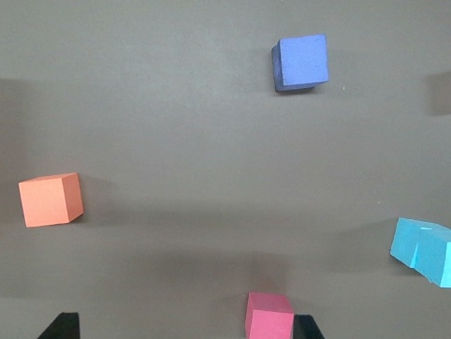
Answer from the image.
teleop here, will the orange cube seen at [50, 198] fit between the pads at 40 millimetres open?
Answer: no
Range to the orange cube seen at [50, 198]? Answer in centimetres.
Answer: 48.5 centimetres
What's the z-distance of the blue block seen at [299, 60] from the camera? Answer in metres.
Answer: 0.462 metres
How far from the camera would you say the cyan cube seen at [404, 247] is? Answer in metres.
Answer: 0.527 metres
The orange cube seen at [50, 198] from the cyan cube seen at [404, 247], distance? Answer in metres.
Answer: 0.506 metres
